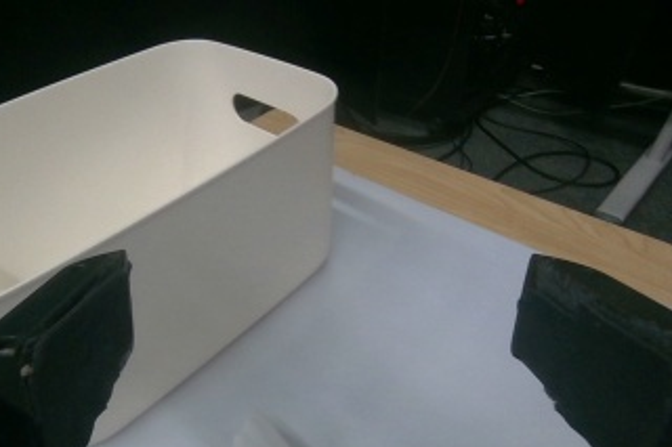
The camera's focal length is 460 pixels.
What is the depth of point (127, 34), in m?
1.160
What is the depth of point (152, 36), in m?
1.219
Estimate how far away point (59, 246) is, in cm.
38.0
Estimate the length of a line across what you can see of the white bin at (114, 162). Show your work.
Actual size ≈ 23.0 cm
Edges: (64, 79), (183, 378)
Apparent size = sqrt((183 - 64)^2 + (378 - 79)^2) = 322 px
